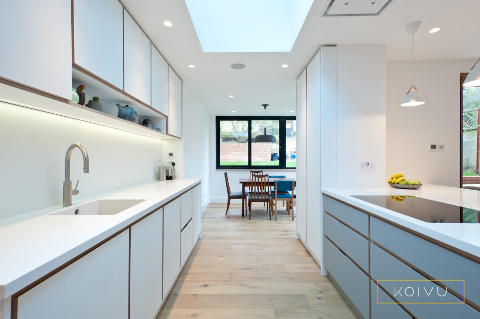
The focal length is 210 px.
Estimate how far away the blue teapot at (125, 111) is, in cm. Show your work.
Opposite edges: (116, 104), (135, 121)
True span ≈ 23.6 cm
Apparent span = √((135 − 116)² + (121 − 104)²) = 25 px
Depth = focal length × true span / apparent span = 210 × 23.6 / 25 = 198.2 cm
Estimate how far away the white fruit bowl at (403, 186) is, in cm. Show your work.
Opposite edges: (389, 185), (421, 186)
True span ≈ 33.1 cm
Apparent span = √((421 − 389)² + (186 − 185)²) = 32 px
Depth = focal length × true span / apparent span = 210 × 33.1 / 32 = 217.2 cm
